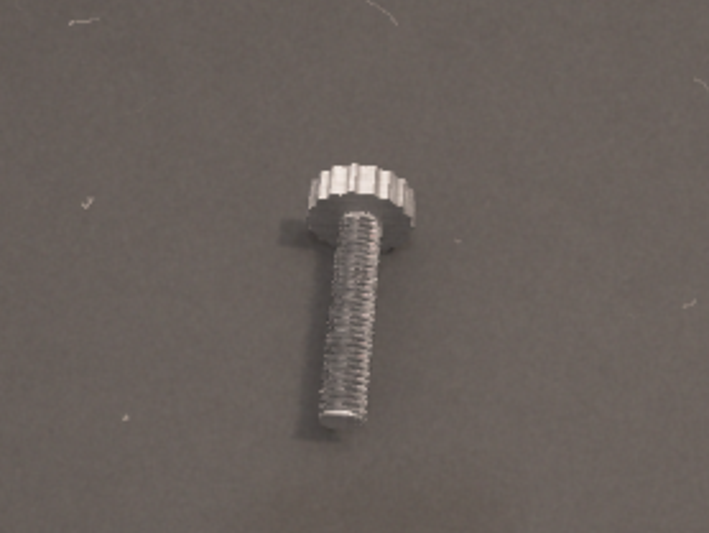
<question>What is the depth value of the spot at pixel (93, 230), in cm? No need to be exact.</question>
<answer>17 cm</answer>
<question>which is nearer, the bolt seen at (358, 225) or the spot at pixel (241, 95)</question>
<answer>the bolt seen at (358, 225)</answer>
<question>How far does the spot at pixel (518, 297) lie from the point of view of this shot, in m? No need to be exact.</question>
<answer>0.16 m</answer>
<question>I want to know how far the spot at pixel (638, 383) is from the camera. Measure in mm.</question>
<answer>148 mm</answer>
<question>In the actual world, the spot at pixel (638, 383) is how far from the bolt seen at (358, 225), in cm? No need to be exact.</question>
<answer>6 cm</answer>
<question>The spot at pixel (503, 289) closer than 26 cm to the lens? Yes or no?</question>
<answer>yes</answer>
